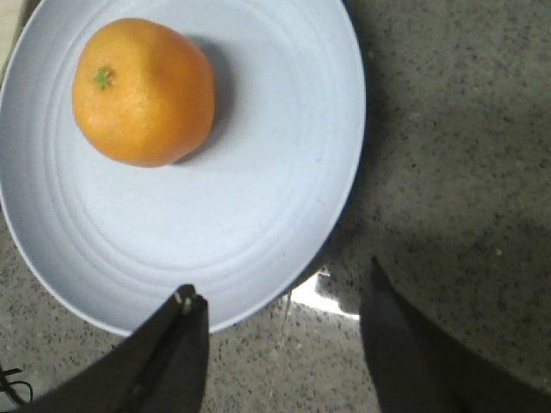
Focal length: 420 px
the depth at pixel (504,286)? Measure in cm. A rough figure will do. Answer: Maybe 20 cm.
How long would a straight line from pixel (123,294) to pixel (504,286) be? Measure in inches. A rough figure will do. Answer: It comes to 8 in.
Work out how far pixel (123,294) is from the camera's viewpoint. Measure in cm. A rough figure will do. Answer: Approximately 25 cm.
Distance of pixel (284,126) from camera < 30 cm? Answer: Yes.
